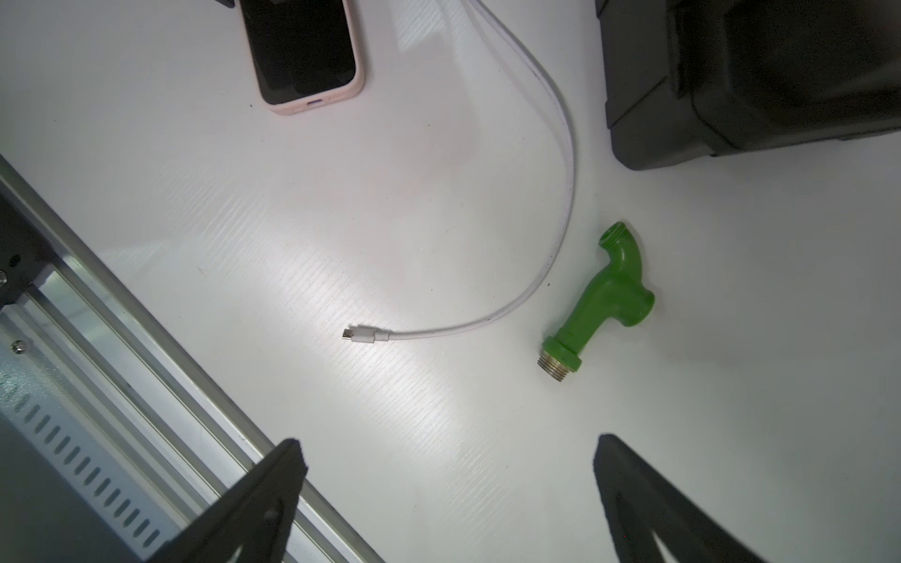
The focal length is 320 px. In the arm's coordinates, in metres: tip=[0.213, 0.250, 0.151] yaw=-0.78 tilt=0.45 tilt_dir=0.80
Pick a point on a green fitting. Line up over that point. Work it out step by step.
Green fitting: at (617, 298)
Where the gripper would land: (449, 347)
Offset right in the image: about 0.111 m
Offset up in the image: about 0.035 m
Image right, in the arm's axes = (cos(yaw), sin(yaw)) = (cos(-0.78), sin(-0.78)) = (0.711, -0.703)
Image up, in the arm's axes = (-sin(yaw), cos(yaw)) = (0.703, 0.711)
Move = offset right * image right + offset up * image up = 0.111 * (0.711, -0.703) + 0.035 * (0.703, 0.711) = (0.104, -0.053) m
Goal = tip + move = (0.213, 0.250) + (0.104, -0.053) = (0.317, 0.197) m
Distance to move = sqrt(0.104^2 + (-0.053)^2) = 0.117 m
Lined up already (within 0.02 m)? 0.117 >= 0.02, so no
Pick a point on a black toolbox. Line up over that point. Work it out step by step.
Black toolbox: at (730, 77)
Where the gripper would land: (449, 347)
Offset right in the image: about 0.098 m
Offset up in the image: about 0.115 m
Image right, in the arm's axes = (cos(yaw), sin(yaw)) = (cos(-0.78), sin(-0.78)) = (0.711, -0.703)
Image up, in the arm's axes = (-sin(yaw), cos(yaw)) = (0.703, 0.711)
Move = offset right * image right + offset up * image up = 0.098 * (0.711, -0.703) + 0.115 * (0.703, 0.711) = (0.151, 0.013) m
Goal = tip + move = (0.213, 0.250) + (0.151, 0.013) = (0.364, 0.263) m
Distance to move = sqrt(0.151^2 + 0.013^2) = 0.152 m
Lined up already (within 0.02 m)? 0.152 >= 0.02, so no
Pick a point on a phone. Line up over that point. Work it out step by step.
Phone: at (301, 36)
Where the gripper would land: (449, 347)
Offset right in the image: about -0.103 m
Offset up in the image: about 0.203 m
Image right, in the arm's axes = (cos(yaw), sin(yaw)) = (cos(-0.78), sin(-0.78)) = (0.711, -0.703)
Image up, in the arm's axes = (-sin(yaw), cos(yaw)) = (0.703, 0.711)
Move = offset right * image right + offset up * image up = -0.103 * (0.711, -0.703) + 0.203 * (0.703, 0.711) = (0.069, 0.217) m
Goal = tip + move = (0.213, 0.250) + (0.069, 0.217) = (0.282, 0.467) m
Distance to move = sqrt(0.069^2 + 0.217^2) = 0.228 m
Lined up already (within 0.02 m)? 0.228 >= 0.02, so no
